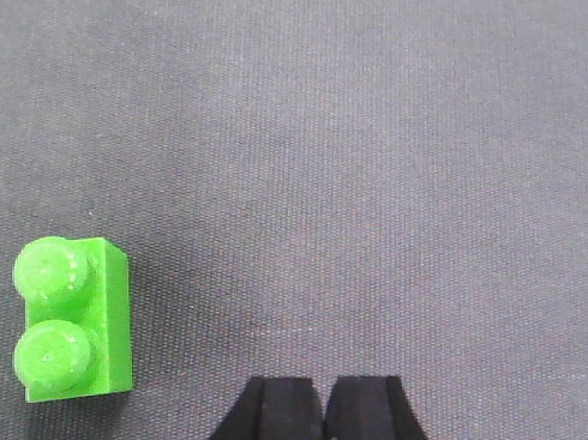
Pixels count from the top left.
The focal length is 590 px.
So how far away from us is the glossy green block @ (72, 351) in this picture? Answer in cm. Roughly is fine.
21 centimeters
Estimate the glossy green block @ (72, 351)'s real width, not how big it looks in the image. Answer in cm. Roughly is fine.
4 centimeters
